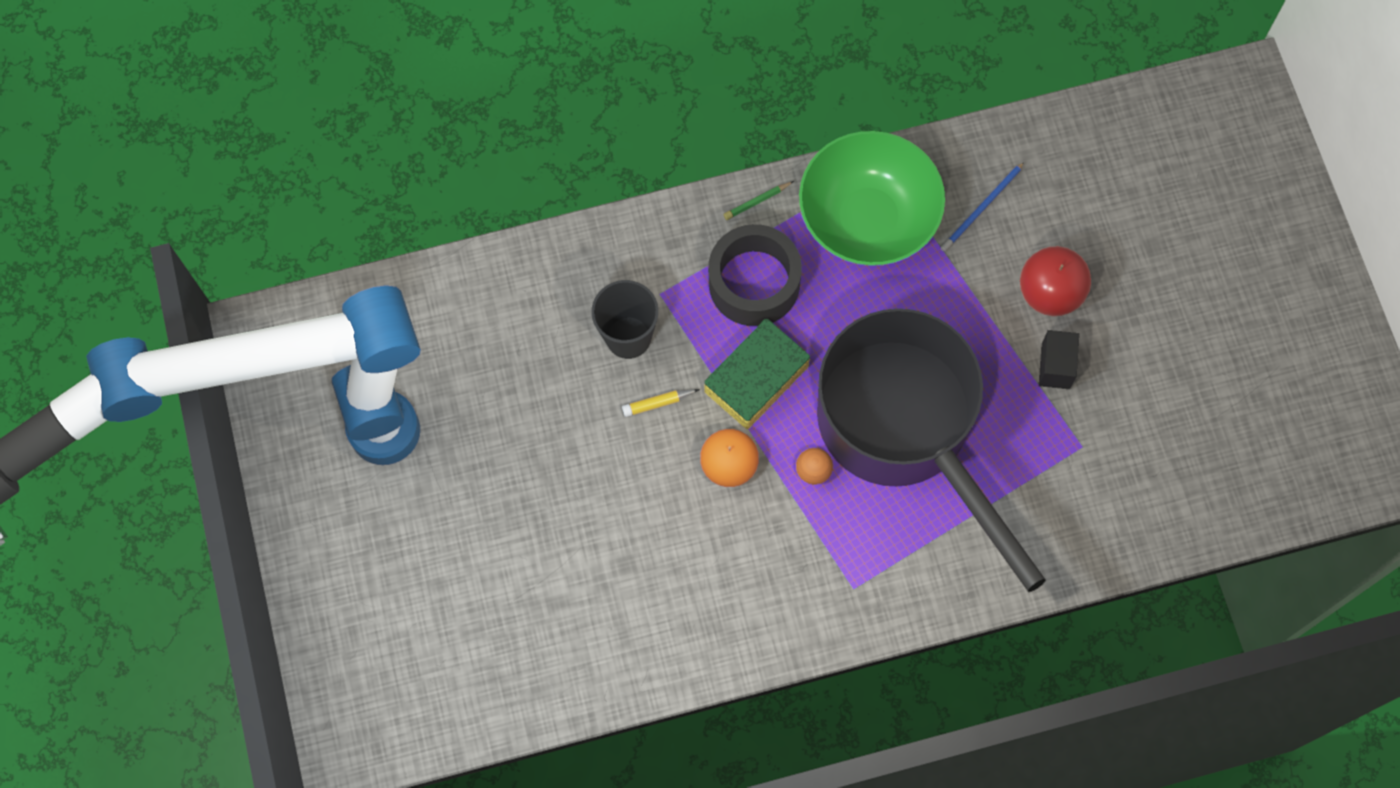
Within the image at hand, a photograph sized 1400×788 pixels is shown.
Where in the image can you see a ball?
(814, 466)

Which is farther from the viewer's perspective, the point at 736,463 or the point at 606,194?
the point at 606,194

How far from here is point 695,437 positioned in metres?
2.119

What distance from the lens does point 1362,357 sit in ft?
7.013

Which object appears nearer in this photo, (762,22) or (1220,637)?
(1220,637)

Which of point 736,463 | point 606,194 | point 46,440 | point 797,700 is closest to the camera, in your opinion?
point 46,440

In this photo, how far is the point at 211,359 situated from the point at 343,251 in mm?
1304

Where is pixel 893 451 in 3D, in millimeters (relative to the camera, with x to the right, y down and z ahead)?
(207, 62, 2105)

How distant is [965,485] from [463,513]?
53.3cm

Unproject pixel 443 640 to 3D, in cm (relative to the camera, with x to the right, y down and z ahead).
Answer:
(-26.8, 25.8, 205.4)

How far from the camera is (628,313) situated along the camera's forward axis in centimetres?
215.0

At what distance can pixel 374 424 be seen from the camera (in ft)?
6.557

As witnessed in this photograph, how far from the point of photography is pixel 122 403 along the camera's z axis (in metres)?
1.908

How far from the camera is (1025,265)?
2127 millimetres

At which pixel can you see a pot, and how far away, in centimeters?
[909,412], 211.9 centimeters

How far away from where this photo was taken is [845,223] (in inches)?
86.15

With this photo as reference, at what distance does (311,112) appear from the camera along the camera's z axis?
324.9 centimetres

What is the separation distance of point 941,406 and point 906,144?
29.4 centimetres

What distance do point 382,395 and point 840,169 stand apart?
0.585 metres
